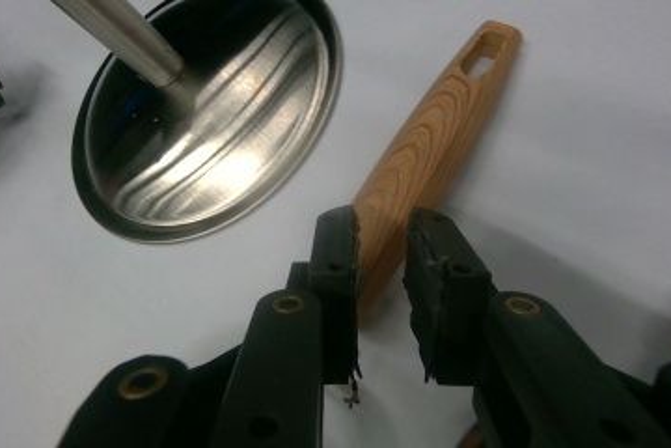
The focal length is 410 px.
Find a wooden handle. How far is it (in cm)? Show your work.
Position in the image: (431, 131)
Edges: (388, 146), (450, 184)
Apparent size = √((450 - 388)² + (184 - 146)²) = 73 px
Real size ≈ 2.3 cm
Depth = focal length × real size / apparent size = 410 × 2.3 / 73 = 12.9 cm
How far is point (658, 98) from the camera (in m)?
0.127
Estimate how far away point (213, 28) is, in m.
0.201
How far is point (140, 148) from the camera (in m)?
0.191
